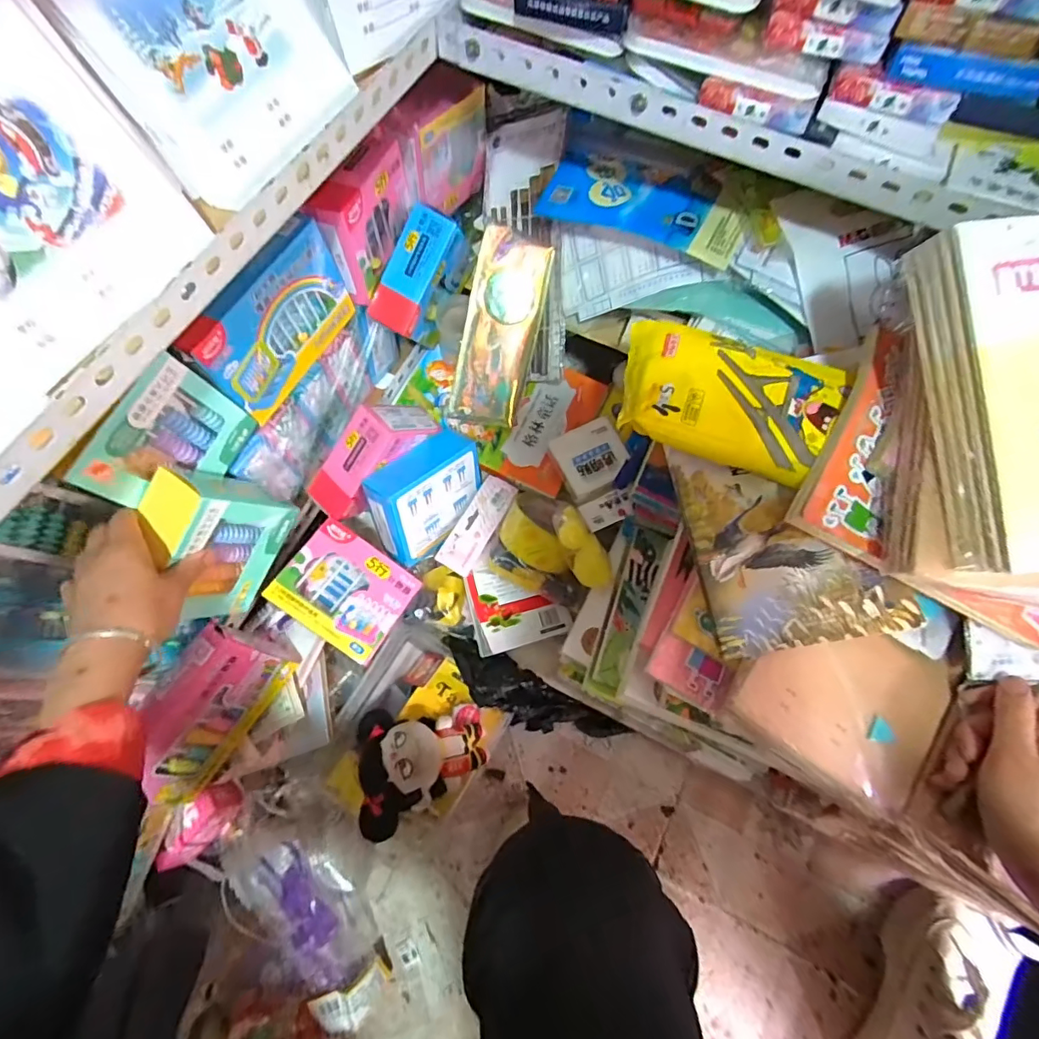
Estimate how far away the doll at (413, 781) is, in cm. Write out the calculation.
Edges: (379, 708), (379, 843)
Actual size ~ 14.2 cm
Apparent size = 843 - 708 = 135 px
Focal length ~ 520 px
Depth = focal length * actual size / apparent size = 520 * 14.2 / 135 = 54.7 cm
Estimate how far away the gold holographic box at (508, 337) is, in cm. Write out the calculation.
Edges: (521, 235), (480, 425)
Actual size ~ 22.2 cm
Apparent size = sqrt((521 - 480)**2 + (425 - 235)**2) = 194 px
Depth = focal length * actual size / apparent size = 520 * 22.2 / 194 = 59.5 cm
